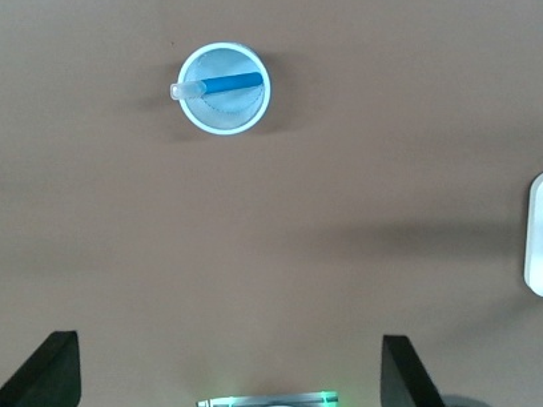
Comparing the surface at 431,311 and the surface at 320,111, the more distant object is the surface at 431,311.
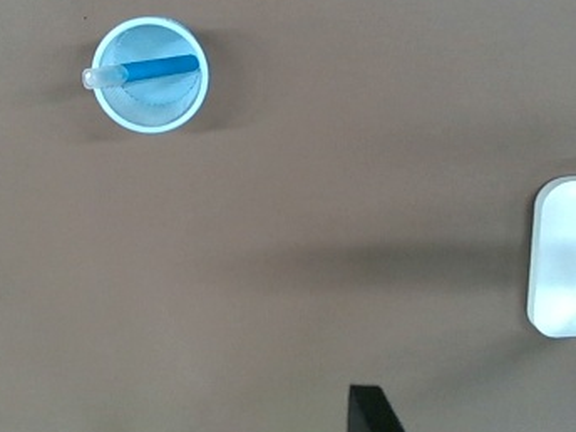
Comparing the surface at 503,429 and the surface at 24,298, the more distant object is the surface at 503,429.
